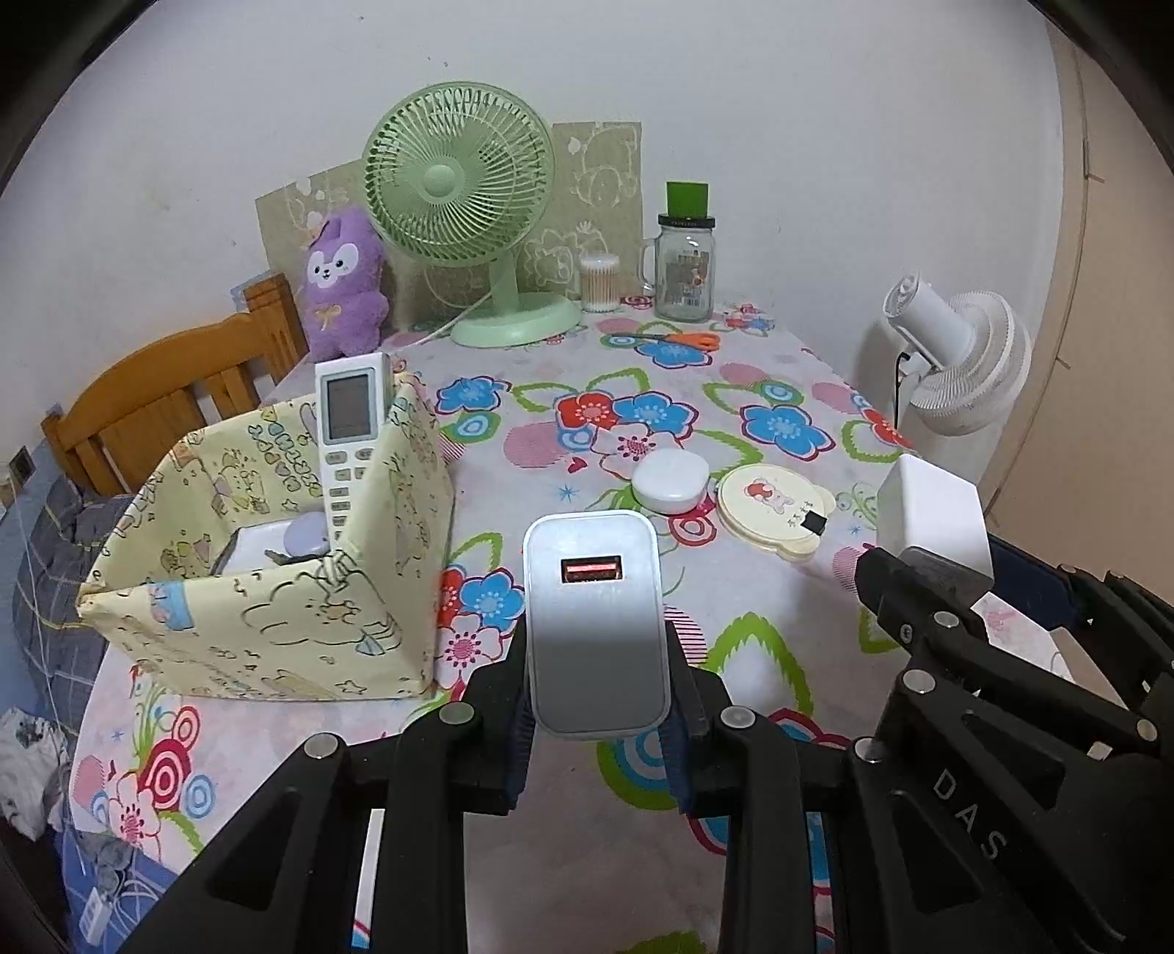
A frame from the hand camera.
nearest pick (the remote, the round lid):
the remote
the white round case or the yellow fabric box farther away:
the white round case
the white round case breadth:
5cm
